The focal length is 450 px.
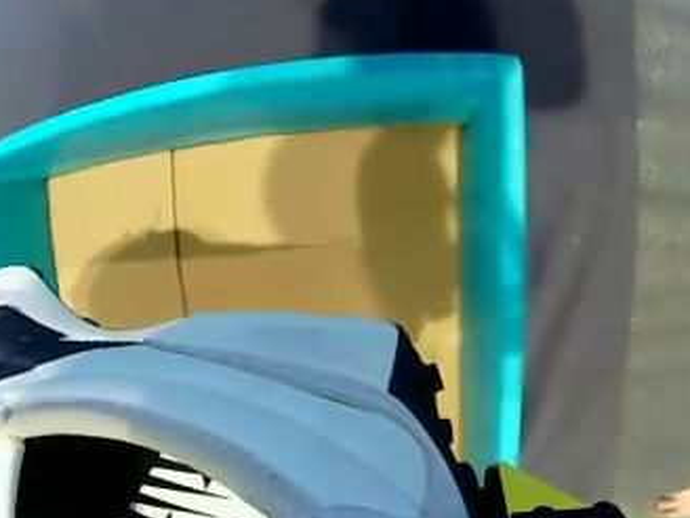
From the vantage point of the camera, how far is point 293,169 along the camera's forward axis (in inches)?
11.81

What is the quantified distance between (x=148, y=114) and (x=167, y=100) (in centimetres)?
2.6

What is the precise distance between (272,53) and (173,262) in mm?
166

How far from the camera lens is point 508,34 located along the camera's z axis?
26.6 cm

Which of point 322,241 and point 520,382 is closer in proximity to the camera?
point 520,382

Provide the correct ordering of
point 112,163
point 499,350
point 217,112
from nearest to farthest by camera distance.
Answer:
point 499,350
point 217,112
point 112,163

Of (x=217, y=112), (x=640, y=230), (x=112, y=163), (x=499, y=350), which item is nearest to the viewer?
(x=499, y=350)

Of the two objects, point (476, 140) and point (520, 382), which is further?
point (476, 140)

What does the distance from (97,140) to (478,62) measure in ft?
0.68

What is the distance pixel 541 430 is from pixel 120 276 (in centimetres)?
36.0

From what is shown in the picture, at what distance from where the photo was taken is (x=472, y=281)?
0.773 ft

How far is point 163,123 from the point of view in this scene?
0.21m

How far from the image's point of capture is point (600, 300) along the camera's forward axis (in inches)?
11.11

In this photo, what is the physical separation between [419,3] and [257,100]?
0.16 meters

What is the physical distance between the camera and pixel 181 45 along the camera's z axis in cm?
30.3

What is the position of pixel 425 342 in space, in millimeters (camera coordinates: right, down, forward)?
(56, 58, 304)

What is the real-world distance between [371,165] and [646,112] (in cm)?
20.5

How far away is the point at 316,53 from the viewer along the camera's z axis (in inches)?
11.37

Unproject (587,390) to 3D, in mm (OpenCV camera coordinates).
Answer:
(183, 101, 293)

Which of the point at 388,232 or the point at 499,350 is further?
the point at 388,232

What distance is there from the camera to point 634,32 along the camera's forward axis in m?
0.25

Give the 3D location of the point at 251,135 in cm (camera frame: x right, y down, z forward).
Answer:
(-6.7, -8.4, 29.6)

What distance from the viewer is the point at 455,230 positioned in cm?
28.9
